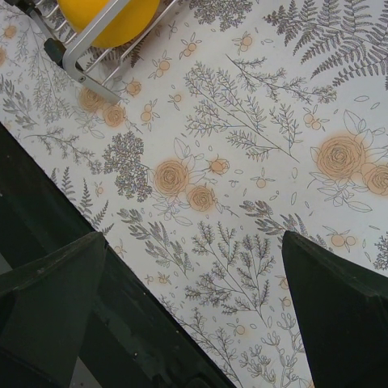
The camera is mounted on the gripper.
Say whether the yellow bowl at (x=125, y=27) is less than 40 centimetres from the pincer tips.

yes

